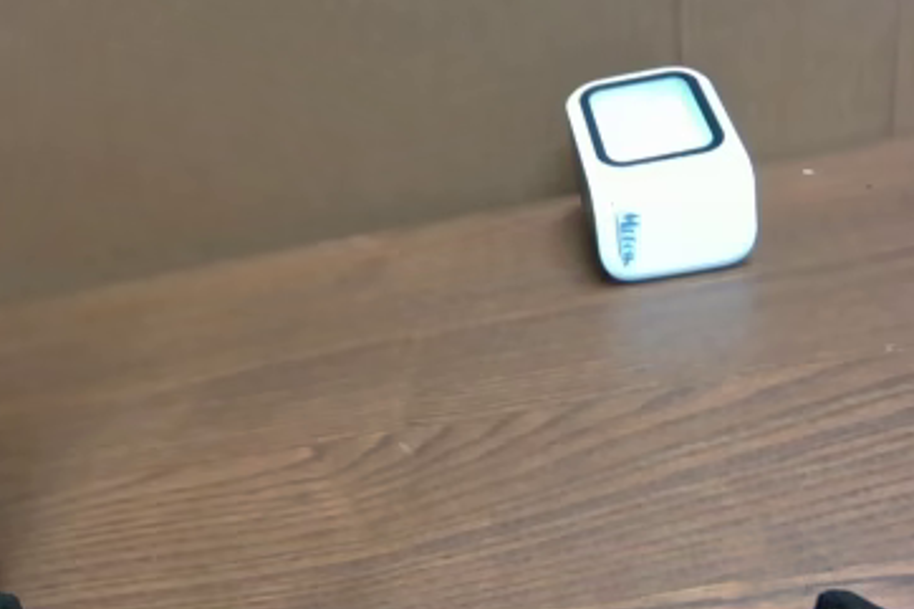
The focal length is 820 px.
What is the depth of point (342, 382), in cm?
45.6
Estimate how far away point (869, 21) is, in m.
0.550
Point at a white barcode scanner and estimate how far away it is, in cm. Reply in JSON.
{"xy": [670, 183], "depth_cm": 45.3}
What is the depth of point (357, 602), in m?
0.319
